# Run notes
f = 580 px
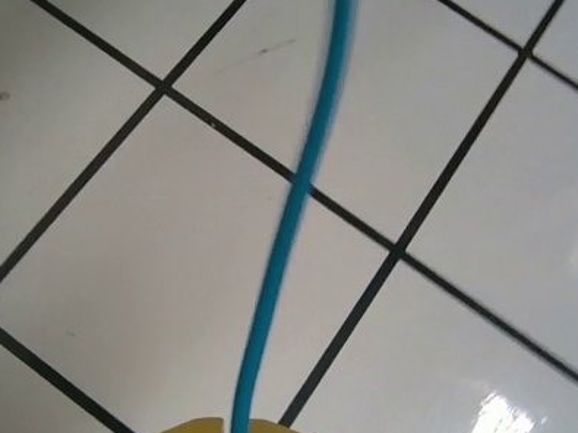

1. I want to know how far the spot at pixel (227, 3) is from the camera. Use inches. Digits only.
8.6
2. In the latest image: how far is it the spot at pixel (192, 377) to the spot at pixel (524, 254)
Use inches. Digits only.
4.8
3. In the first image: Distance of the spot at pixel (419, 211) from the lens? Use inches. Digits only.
8.2
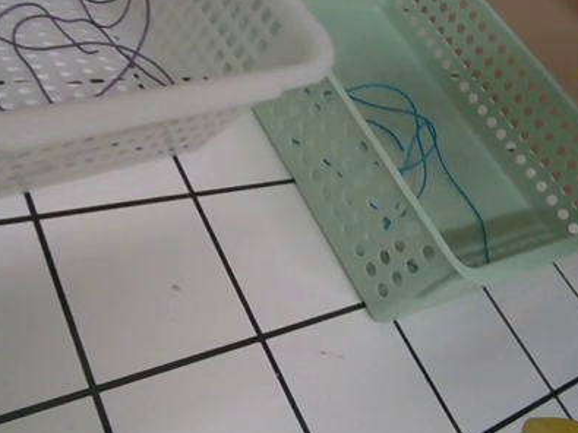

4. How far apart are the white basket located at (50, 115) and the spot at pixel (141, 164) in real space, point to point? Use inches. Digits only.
5.6
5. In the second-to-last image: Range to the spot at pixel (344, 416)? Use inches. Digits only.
7.2
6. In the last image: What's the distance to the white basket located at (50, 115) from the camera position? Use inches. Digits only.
8.3
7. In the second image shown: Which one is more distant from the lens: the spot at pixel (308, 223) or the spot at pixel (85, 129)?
spot at pixel (308, 223)
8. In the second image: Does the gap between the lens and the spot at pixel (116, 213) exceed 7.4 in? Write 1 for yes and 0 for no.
1
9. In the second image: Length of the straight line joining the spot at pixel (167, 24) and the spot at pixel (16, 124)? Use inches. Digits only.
8.4
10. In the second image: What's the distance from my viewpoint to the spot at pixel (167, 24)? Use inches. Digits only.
15.3
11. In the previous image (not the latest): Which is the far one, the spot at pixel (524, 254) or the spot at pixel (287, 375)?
spot at pixel (524, 254)
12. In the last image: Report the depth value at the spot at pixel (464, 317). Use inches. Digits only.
16.4
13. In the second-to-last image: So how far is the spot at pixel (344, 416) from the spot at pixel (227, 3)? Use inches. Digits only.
6.0
